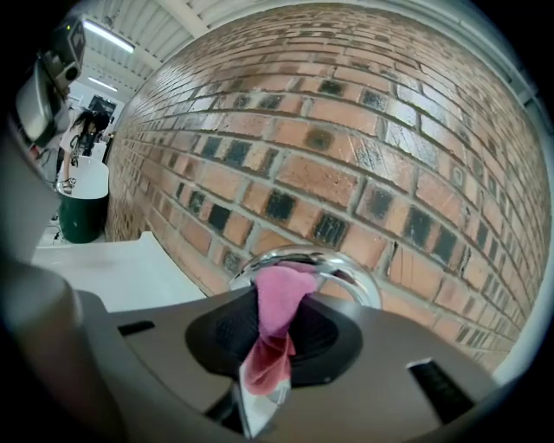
Q1. How far away does the pink cloth near column 275, row 315 sit from the point where this was shot?
(1) 0.7 inches
(2) 0.4 inches
(3) 3.3 inches
(4) 1.6 inches
A1. 3

Q2. Along the viewing direction, how far away is the spot at column 294, row 195?
(1) 11.5 inches
(2) 7.3 inches
A2. 2

Q3. Seen from the camera, which is farther off, the faucet near column 346, row 272 or the spot at column 314, row 240?
(1) the faucet near column 346, row 272
(2) the spot at column 314, row 240
A3. 2

Q4. Checking: how far is the spot at column 383, row 227 from my camera right now?
(1) 11.9 inches
(2) 5.8 inches
A4. 2

Q5. How do the spot at column 376, row 269 and the spot at column 282, row 292 compare, which is closer to the camera?
(1) the spot at column 282, row 292
(2) the spot at column 376, row 269
A5. 1

Q6. Say the depth of the spot at column 326, row 263.
(1) 6.9 inches
(2) 3.5 inches
(3) 2.5 inches
(4) 4.9 inches
A6. 2

Q7. How far back from the lens is the spot at column 183, row 208?
(1) 10.3 inches
(2) 5.8 inches
A7. 1

